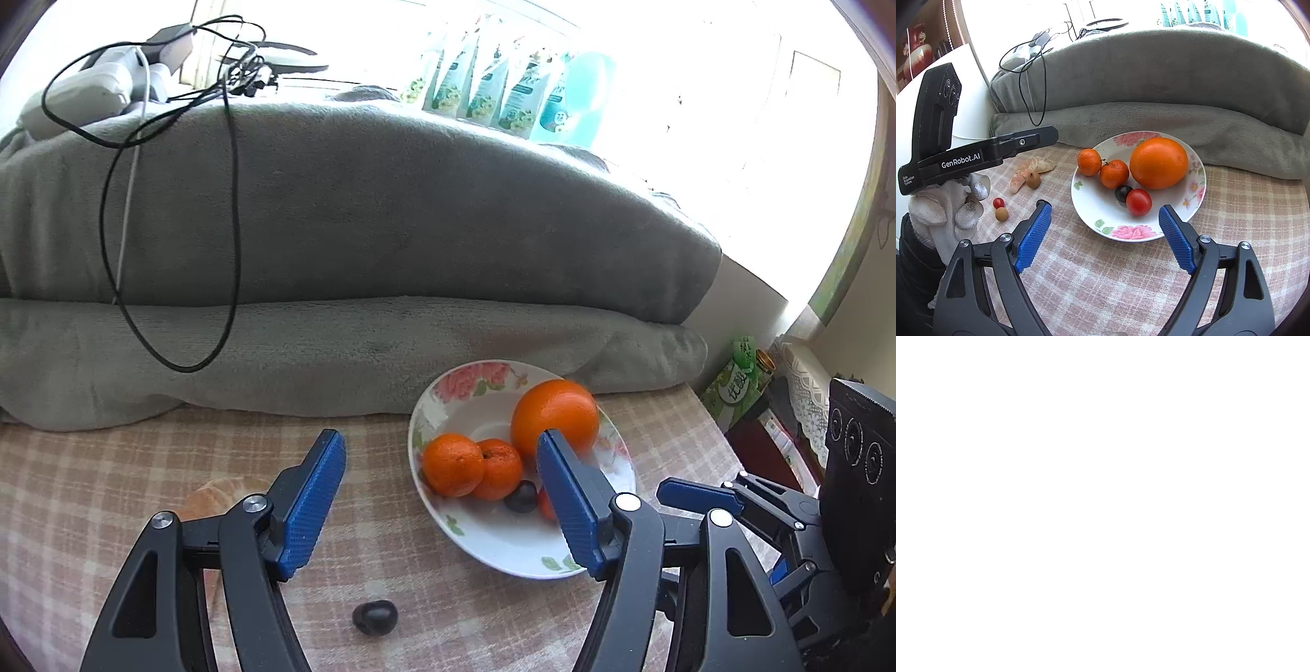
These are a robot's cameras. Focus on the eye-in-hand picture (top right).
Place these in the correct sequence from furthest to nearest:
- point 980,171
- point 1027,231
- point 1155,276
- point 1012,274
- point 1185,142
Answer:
point 980,171
point 1185,142
point 1155,276
point 1027,231
point 1012,274

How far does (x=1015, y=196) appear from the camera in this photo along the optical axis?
0.273 m

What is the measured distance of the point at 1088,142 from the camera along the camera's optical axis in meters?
0.303

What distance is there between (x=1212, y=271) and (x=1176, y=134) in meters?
0.215

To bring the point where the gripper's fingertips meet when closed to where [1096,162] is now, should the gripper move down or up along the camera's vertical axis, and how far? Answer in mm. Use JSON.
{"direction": "up", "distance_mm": 38}

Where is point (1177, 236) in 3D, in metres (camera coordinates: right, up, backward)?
(0.043, -0.043, -0.079)

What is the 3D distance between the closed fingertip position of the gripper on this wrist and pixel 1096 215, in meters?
0.060

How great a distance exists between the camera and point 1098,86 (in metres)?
0.263

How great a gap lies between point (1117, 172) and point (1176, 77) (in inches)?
6.54

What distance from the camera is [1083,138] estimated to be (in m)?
0.306

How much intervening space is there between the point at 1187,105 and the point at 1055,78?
25.3cm

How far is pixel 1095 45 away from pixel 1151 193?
9.58 inches

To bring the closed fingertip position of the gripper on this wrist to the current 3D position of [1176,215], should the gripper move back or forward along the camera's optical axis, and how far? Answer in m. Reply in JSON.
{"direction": "back", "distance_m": 0.036}

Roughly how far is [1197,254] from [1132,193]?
0.401 ft

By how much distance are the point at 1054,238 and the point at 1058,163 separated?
0.156 metres

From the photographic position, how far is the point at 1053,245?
0.190 meters

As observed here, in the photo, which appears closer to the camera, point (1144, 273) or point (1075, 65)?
point (1144, 273)

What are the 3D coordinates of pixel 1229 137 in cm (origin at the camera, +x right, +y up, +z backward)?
(18.5, 3.8, -17.9)

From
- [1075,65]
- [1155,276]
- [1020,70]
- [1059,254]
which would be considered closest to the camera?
[1155,276]

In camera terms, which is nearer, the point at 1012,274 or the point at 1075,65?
the point at 1012,274

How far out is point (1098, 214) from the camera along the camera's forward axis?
0.611 feet

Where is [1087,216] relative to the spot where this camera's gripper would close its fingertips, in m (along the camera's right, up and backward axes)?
(-0.020, -0.025, -0.050)

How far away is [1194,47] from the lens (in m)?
0.148

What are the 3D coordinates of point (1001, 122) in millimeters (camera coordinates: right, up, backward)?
(-323, 127, -414)

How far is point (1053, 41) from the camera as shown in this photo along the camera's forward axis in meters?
0.378

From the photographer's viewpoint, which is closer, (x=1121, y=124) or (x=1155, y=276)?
(x=1155, y=276)

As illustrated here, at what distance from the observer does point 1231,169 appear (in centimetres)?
19.4
